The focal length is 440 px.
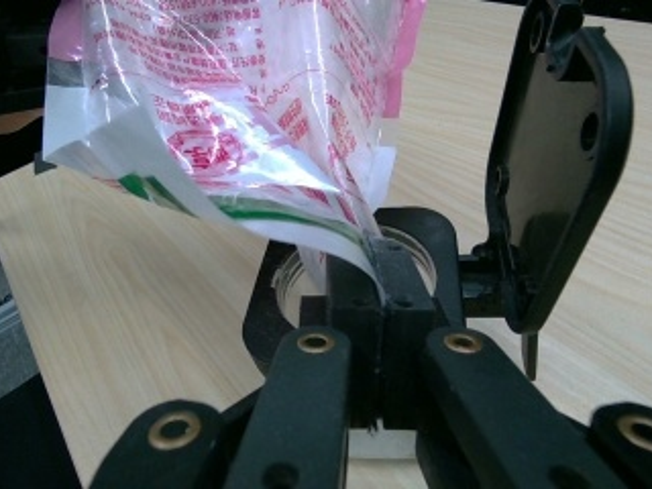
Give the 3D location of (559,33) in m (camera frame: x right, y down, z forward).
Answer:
(0.053, -0.048, 0.100)

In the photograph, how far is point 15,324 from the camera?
1189mm

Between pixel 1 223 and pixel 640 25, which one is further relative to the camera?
pixel 640 25

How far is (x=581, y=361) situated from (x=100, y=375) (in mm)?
252

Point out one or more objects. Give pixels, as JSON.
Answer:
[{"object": "clear container", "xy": [443, 257]}]

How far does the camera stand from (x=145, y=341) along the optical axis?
26.1cm

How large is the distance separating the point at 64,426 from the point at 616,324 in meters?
0.286

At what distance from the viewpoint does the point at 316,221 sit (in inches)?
3.49

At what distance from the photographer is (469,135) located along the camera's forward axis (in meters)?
0.353

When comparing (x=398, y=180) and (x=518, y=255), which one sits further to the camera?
(x=398, y=180)

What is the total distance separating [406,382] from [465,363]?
1.6 centimetres

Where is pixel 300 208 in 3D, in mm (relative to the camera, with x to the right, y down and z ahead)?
(-5, -7, 88)

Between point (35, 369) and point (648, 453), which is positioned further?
point (35, 369)

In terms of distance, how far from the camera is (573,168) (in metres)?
0.090

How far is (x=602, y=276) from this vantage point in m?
0.239

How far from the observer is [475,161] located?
328mm

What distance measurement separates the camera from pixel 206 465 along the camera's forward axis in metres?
0.052

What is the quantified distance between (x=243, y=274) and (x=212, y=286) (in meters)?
0.021
